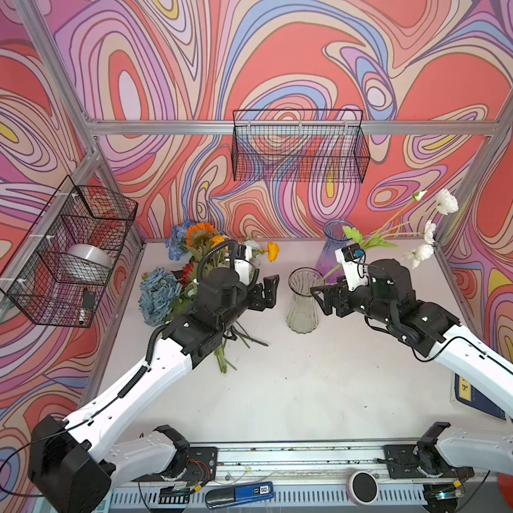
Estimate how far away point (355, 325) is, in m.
1.00
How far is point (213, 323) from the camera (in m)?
0.56
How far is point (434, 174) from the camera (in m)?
1.08
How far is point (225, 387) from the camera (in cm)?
88.2
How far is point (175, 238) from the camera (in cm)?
110.4
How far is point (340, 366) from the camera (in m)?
0.91
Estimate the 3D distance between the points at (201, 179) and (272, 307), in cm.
61.1
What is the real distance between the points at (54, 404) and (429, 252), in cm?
96.4
